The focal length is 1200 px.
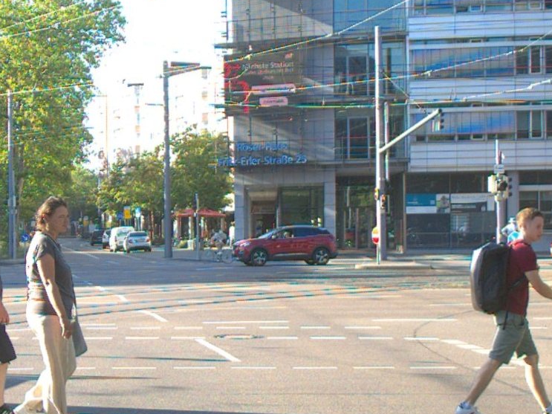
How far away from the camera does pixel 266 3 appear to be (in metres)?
68.7

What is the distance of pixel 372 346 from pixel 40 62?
2180 inches

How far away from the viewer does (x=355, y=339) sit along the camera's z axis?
1777 centimetres

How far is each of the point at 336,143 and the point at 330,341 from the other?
172 ft

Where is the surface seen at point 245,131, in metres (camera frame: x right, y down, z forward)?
(-1.75, -4.07, 69.01)

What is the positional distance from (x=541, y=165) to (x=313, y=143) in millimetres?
12179

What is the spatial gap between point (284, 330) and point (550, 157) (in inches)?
1919

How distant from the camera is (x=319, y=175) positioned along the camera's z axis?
67.8 meters

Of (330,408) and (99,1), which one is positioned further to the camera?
(99,1)

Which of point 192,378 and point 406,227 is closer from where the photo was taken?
point 192,378

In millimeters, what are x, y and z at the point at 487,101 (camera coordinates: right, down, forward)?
(11127, -5331, 65628)

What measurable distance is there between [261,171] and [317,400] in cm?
5728

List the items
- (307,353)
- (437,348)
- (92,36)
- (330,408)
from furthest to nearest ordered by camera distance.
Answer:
(92,36) → (437,348) → (307,353) → (330,408)

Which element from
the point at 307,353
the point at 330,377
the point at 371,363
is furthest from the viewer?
the point at 307,353

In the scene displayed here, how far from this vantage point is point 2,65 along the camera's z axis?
230 ft

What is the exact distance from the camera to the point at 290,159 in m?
66.5

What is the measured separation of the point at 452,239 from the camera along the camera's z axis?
6776 cm

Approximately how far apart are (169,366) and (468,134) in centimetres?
5328

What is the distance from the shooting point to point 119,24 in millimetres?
78302

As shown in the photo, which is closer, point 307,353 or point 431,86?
point 307,353

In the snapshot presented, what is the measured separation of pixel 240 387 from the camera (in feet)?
39.5

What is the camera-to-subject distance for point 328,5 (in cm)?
6787

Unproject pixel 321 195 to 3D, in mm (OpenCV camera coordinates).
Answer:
(2762, -657, 75178)
